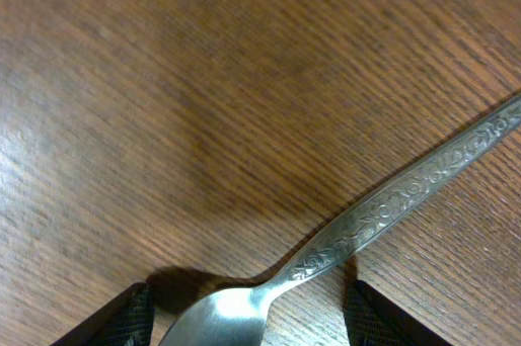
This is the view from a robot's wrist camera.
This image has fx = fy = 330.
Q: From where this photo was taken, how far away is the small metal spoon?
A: Around 0.094 meters.
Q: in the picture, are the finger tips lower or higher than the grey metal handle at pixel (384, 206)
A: Lower.
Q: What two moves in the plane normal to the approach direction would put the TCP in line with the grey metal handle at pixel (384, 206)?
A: 0.037 meters right and 0.027 meters up.
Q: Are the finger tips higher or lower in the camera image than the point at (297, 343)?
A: Higher.
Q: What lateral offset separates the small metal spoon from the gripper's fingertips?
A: 0.009 meters left.
